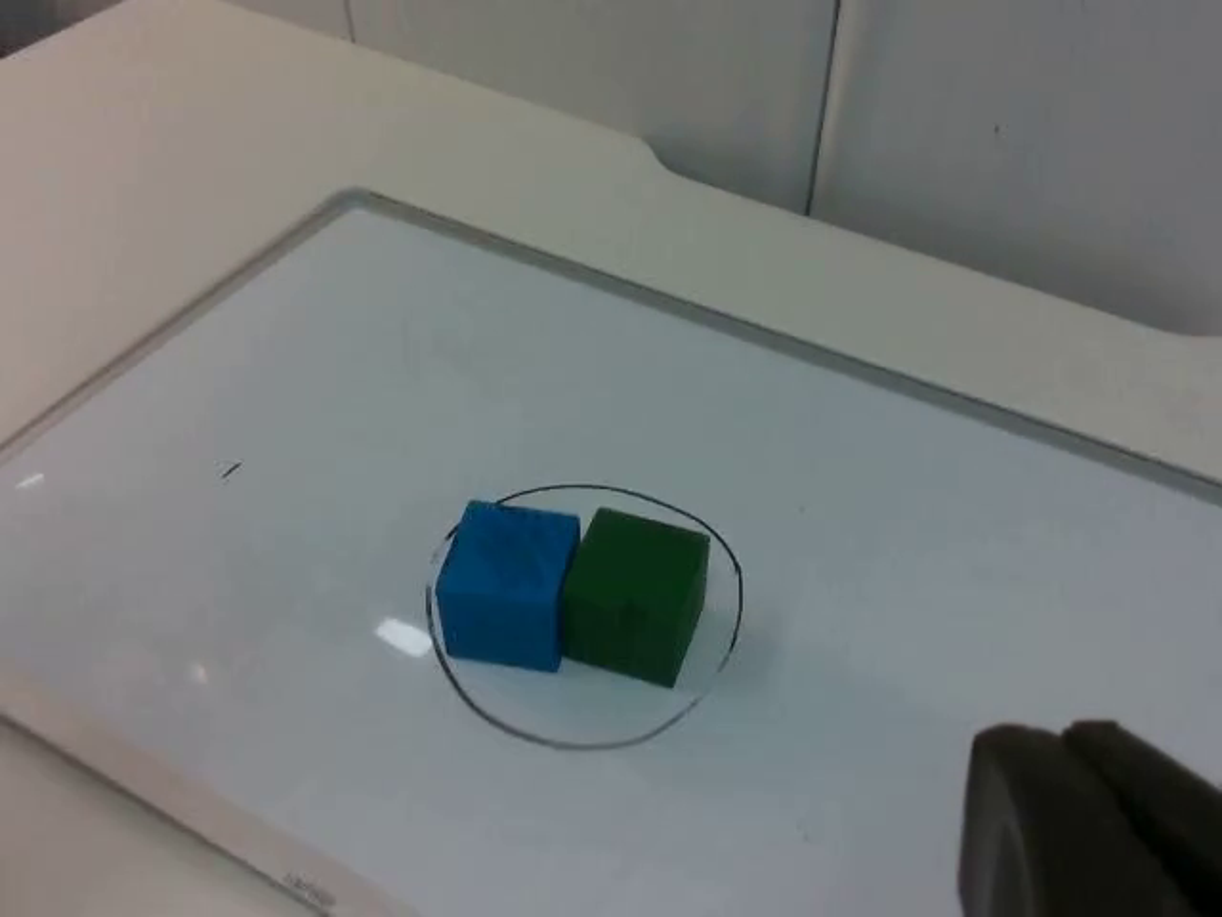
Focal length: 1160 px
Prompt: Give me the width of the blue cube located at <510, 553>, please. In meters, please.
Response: About 0.049 meters

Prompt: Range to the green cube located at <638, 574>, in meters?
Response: About 0.457 meters

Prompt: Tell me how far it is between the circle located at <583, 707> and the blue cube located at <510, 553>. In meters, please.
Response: About 0.071 meters

